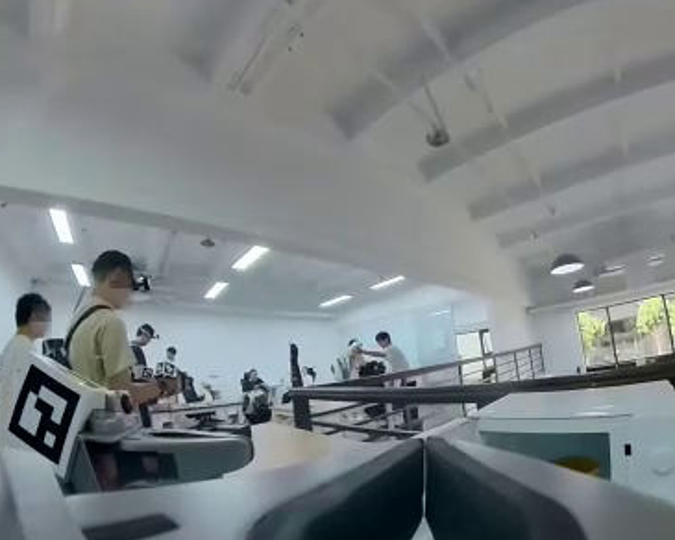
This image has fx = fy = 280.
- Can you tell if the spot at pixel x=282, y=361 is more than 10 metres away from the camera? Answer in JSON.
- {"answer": false}
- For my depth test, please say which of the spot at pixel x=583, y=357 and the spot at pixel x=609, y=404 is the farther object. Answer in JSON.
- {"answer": "spot at pixel x=583, y=357"}
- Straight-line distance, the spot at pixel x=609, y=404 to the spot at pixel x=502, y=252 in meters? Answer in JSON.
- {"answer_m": 5.59}
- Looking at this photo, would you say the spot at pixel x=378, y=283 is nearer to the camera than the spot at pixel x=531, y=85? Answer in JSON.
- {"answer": false}
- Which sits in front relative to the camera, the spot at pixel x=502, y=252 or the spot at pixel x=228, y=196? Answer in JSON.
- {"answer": "spot at pixel x=228, y=196"}
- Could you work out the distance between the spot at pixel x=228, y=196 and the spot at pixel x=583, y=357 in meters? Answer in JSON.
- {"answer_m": 6.20}
